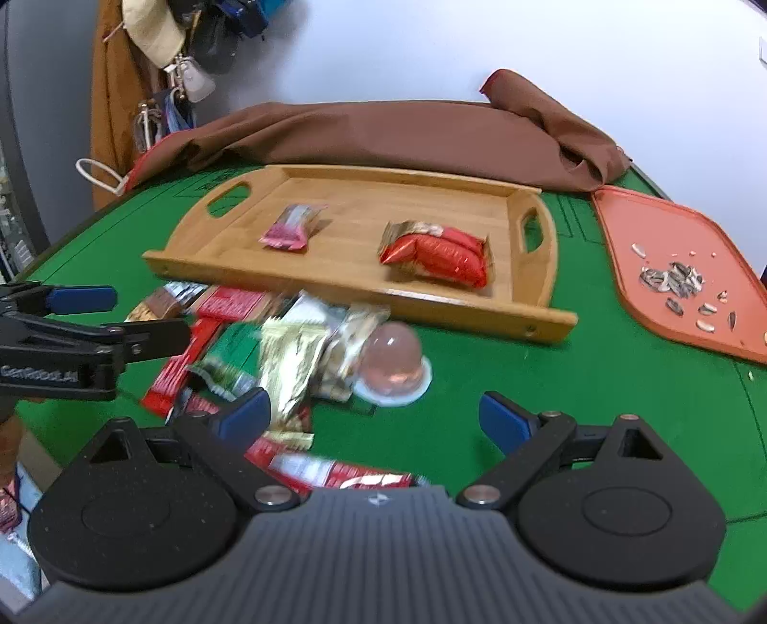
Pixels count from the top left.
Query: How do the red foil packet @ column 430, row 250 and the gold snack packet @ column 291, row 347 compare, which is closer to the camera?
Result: The gold snack packet
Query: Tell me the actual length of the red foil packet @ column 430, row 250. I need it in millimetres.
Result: About 90 millimeters
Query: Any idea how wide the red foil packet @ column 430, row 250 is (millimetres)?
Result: About 40 millimeters
